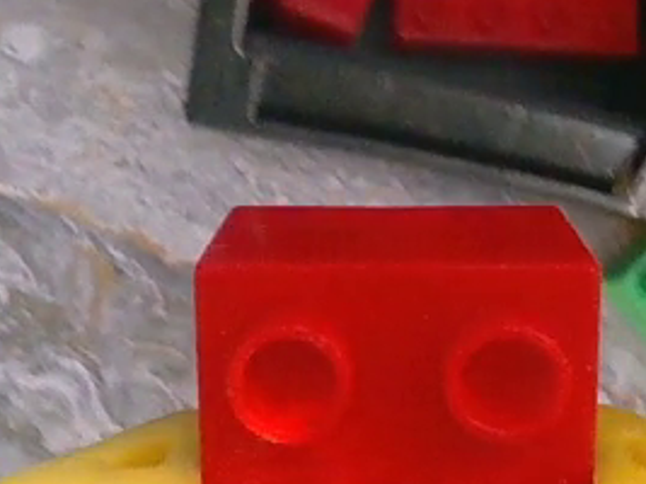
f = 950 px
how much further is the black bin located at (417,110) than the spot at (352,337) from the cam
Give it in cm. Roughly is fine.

Approximately 14 centimeters.

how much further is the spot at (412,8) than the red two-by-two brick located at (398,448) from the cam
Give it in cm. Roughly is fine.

Approximately 15 centimeters.

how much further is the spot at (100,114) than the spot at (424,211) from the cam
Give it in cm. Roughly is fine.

Approximately 16 centimeters.

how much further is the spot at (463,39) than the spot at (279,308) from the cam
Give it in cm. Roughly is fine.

Approximately 16 centimeters.

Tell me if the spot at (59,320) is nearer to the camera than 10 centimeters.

Nope

